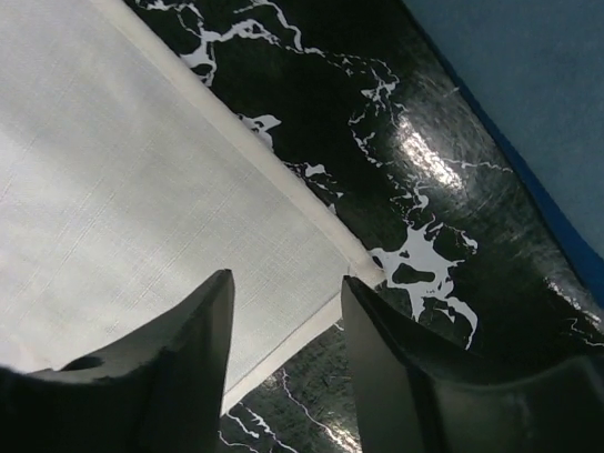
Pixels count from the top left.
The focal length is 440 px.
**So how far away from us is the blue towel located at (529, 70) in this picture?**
11.8 cm

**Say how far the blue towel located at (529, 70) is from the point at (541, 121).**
1.5 cm

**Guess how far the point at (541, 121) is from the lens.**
12.4 cm

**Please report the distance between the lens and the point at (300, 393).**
22.2 cm

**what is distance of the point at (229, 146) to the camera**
17.1 cm

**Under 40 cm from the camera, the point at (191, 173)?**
Yes

